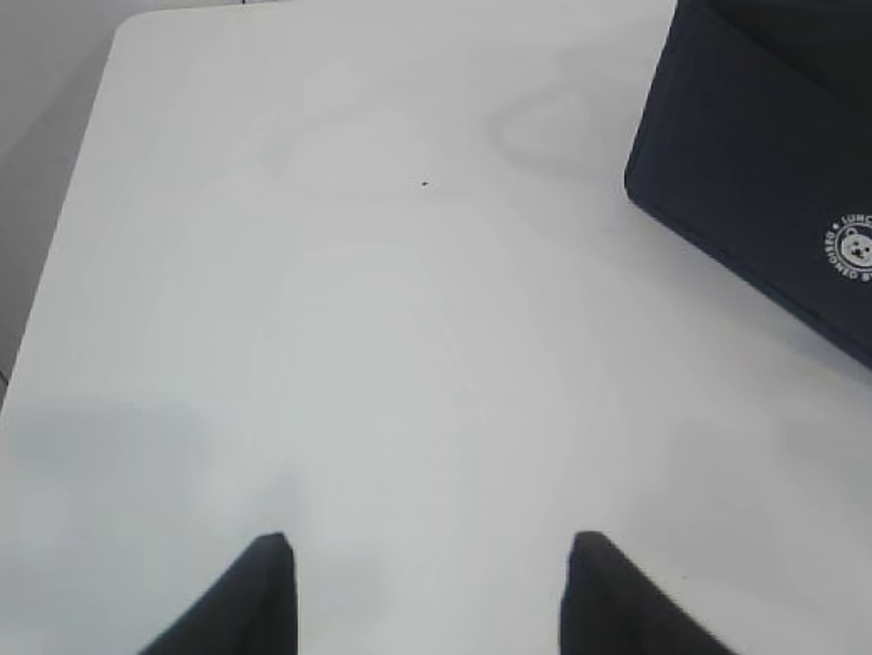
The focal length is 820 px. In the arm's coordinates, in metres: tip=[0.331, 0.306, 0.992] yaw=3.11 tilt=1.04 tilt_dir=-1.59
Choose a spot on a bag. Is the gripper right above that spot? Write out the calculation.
Bag: at (789, 151)
Going straight down, the gripper lands: below the image
Gap right in the image ≈ 0.159 m
Gap up in the image ≈ 0.252 m
Image right, in the arm's axes = (cos(yaw), sin(yaw)) = (cos(3.11), sin(3.11)) = (-1.000, 0.032)
Image up, in the arm's axes = (-sin(yaw), cos(yaw)) = (-0.032, -1.000)
Move = gap right × image right + gap up × image up = 0.159 × (-1.000, 0.032) + 0.252 × (-0.032, -1.000) = (-0.167, -0.247) m
Target = tip + move = (0.331, 0.306) + (-0.167, -0.247) = (0.164, 0.059) m
Distance to move = √((-0.167)² + (-0.247)²) = 0.298 m
Lined up (within 0.02 m)? 0.298 ≥ 0.02, so no
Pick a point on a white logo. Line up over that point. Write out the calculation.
White logo: at (859, 243)
Going straight down, the gripper lands: below the image
Gap right in the image ≈ 0.186 m
Gap up in the image ≈ 0.217 m
Image right, in the arm's axes = (cos(yaw), sin(yaw)) = (cos(3.11), sin(3.11)) = (-1.000, 0.032)
Image up, in the arm's axes = (-sin(yaw), cos(yaw)) = (-0.032, -1.000)
Move = gap right × image right + gap up × image up = 0.186 × (-1.000, 0.032) + 0.217 × (-0.032, -1.000) = (-0.193, -0.211) m
Target = tip + move = (0.331, 0.306) + (-0.193, -0.211) = (0.138, 0.095) m
Distance to move = √((-0.193)² + (-0.211)²) = 0.286 m
Lined up before the move (within 0.02 m)? 0.286 ≥ 0.02, so no
